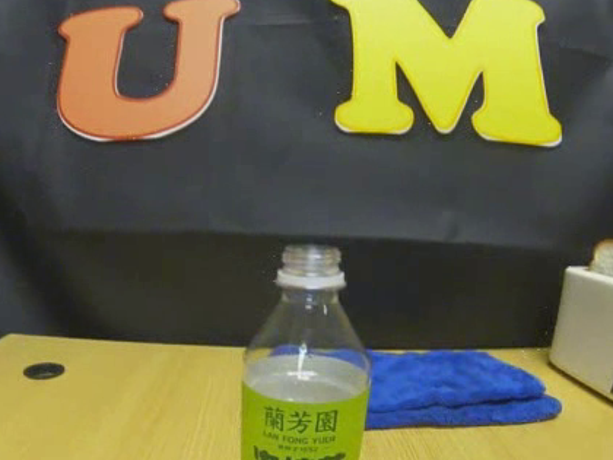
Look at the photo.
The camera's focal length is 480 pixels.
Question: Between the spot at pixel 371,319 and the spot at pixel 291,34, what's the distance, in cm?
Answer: About 49.8 cm

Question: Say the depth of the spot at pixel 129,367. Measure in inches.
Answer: About 21.2 in

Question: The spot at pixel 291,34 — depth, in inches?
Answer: About 26.2 in

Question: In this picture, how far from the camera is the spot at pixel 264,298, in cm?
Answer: About 64.2 cm

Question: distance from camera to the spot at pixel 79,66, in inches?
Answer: About 26.1 in

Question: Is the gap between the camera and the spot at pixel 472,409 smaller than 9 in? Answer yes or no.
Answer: No

